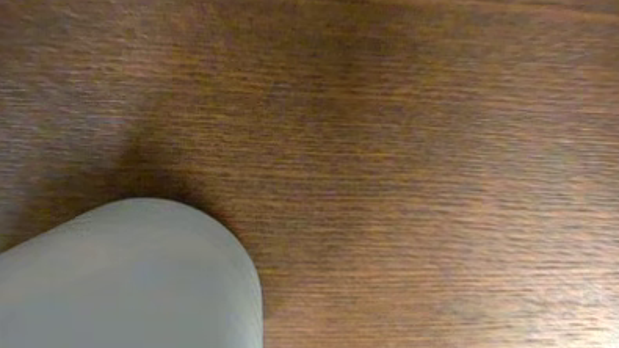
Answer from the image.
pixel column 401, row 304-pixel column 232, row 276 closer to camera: Pixel column 232, row 276
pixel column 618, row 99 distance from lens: 13 centimeters
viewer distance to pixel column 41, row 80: 14 centimeters
